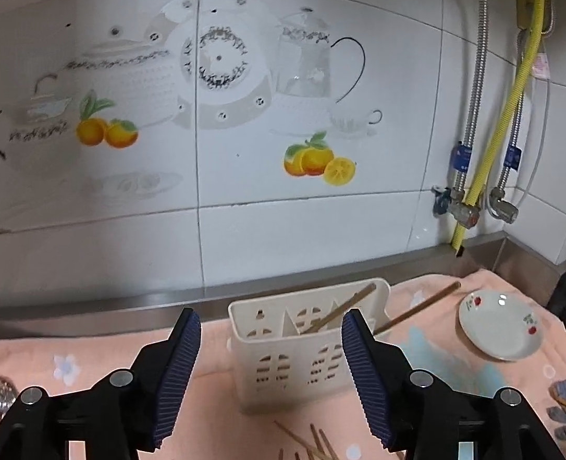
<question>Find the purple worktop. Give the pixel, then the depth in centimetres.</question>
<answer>purple worktop not found</answer>
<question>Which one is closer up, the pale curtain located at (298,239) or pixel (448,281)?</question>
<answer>no pale curtain in this image</answer>
